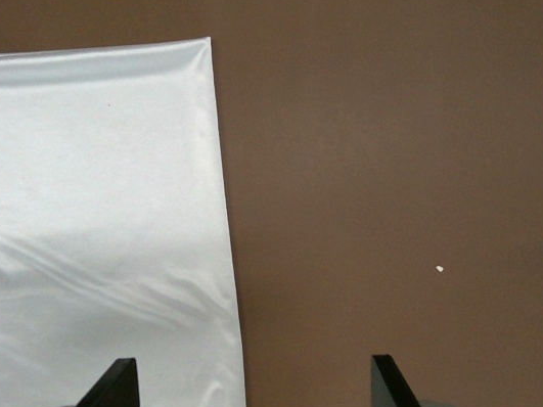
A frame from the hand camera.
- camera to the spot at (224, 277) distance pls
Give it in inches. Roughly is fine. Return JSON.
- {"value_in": 22}
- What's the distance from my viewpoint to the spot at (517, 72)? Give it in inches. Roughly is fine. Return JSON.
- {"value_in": 22}
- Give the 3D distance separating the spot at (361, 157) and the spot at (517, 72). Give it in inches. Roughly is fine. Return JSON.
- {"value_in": 10}
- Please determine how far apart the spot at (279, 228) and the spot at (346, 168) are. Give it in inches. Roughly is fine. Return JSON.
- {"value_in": 5}
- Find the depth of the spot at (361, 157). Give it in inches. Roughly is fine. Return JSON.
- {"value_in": 22}
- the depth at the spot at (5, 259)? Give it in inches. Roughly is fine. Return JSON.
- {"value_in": 22}
